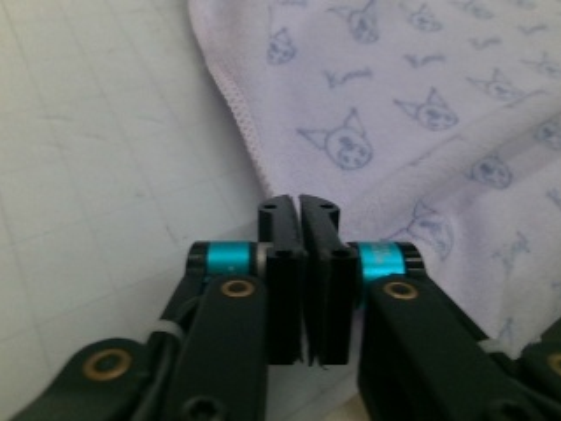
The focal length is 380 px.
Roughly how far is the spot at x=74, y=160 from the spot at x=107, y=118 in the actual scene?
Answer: 2.1 cm
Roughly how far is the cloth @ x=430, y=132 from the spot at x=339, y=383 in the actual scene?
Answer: 10.9 cm
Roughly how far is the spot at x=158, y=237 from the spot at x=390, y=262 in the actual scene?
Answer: 6.6 cm
